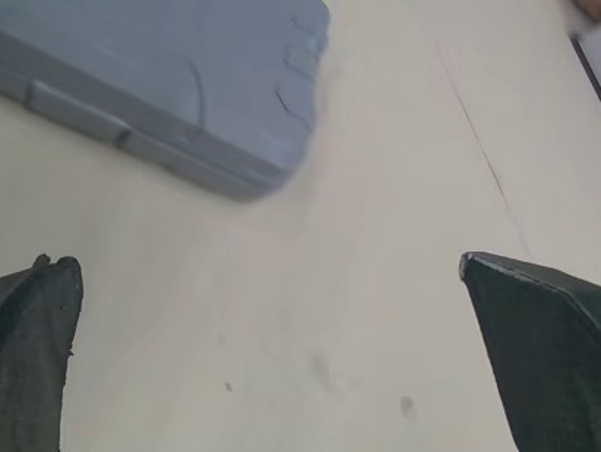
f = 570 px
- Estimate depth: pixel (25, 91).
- 22.4 centimetres or so.
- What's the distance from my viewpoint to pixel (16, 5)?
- Looks like 20.7 centimetres.
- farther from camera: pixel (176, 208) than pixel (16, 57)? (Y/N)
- Y
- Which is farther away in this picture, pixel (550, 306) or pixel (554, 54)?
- The more distant is pixel (554, 54).
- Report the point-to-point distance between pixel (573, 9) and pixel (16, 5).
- ~55.5 centimetres
